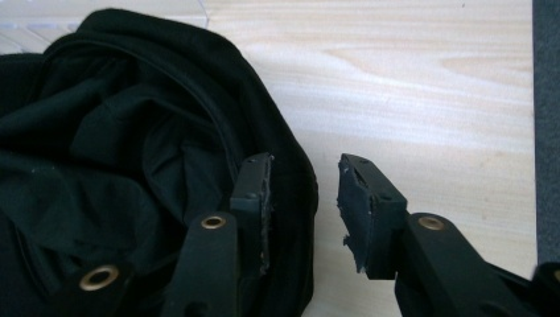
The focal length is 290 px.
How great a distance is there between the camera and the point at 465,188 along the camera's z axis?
0.615 ft

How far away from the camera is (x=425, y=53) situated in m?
0.215

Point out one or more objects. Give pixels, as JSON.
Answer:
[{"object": "cap", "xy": [132, 132]}]

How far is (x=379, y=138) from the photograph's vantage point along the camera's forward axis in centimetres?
20.8

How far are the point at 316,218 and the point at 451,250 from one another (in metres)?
0.145

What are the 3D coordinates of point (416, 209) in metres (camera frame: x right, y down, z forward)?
(0.091, 0.034, 0.191)

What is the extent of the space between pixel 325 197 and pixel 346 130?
5.3 centimetres

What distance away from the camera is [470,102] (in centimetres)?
19.9

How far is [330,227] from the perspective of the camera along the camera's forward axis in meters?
0.200

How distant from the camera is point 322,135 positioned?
0.714 feet

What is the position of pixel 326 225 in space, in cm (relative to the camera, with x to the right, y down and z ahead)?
(3.3, 4.7, 20.1)

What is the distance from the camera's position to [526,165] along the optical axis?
18.2 centimetres

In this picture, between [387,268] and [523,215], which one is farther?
[523,215]

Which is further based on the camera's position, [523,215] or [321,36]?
[321,36]

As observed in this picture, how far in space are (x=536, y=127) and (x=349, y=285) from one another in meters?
0.159

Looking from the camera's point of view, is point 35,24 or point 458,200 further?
point 35,24

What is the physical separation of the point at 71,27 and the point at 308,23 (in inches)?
10.21

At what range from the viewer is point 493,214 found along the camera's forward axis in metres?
0.180
